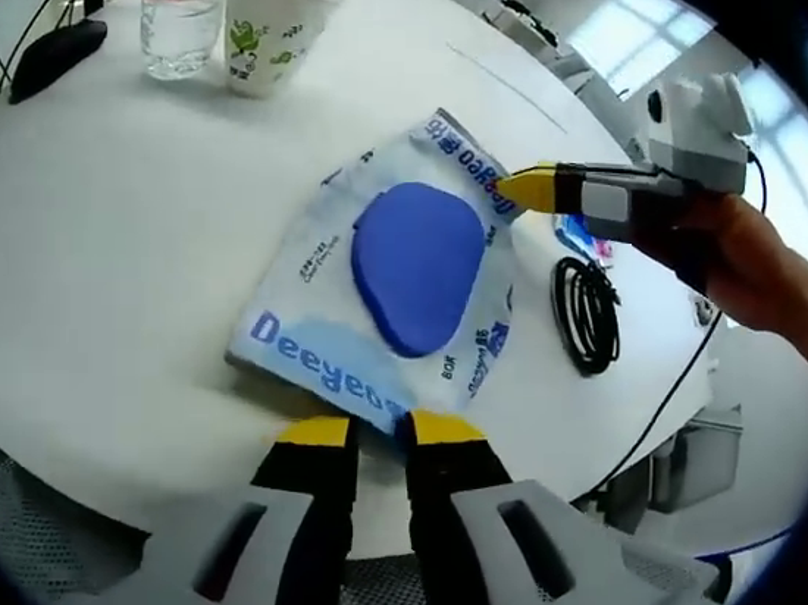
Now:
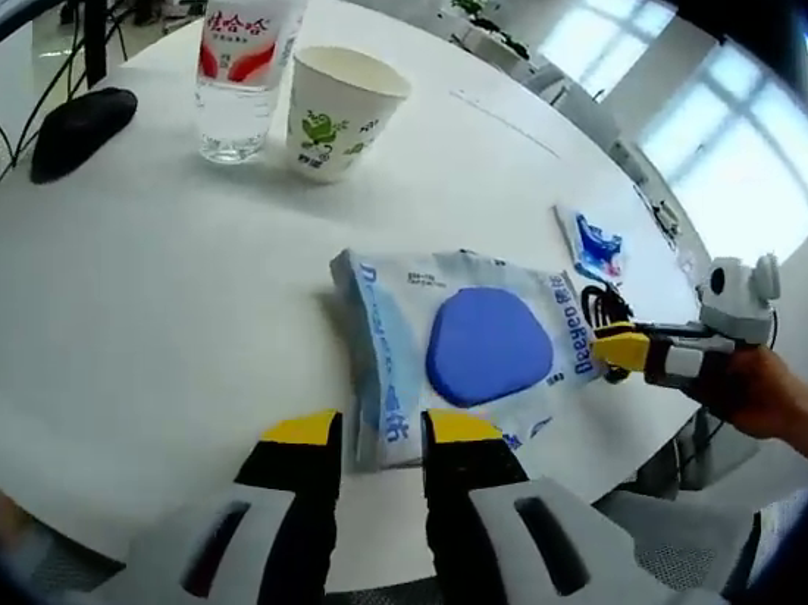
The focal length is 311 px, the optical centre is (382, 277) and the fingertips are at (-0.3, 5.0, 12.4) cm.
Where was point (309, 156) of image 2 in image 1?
[237, 67]
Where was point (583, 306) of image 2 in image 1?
[558, 278]
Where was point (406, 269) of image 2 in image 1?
[319, 178]
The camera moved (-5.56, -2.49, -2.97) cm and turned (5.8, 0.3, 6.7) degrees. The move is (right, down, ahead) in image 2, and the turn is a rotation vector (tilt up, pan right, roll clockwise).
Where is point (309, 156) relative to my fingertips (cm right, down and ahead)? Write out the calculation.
In image 1: (237, 67)
Lens distortion: too large to triangulate
Estimated depth ≈ 18.2 cm
Right of the camera ≈ -4.6 cm
Down from the camera ≈ -7.6 cm
From the fingertips = (right, down, depth) - fingertips = (-4.6, -7.6, 18.2) - (-0.3, 5.0, 12.4) = (-4.3, -12.6, 5.8) cm
Is that point where the fingertips would close? no
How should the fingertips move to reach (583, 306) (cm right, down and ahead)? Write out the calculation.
In image 1: (558, 278)
Lens distortion: too large to triangulate
Estimated depth ≈ 26.8 cm
Right of the camera ≈ 20.6 cm
Down from the camera ≈ 3.0 cm
From the fingertips = (right, down, depth) - fingertips = (20.6, 3.0, 26.8) - (-0.3, 5.0, 12.4) = (20.9, -2.0, 14.4) cm
Is that point where the fingertips would close? no
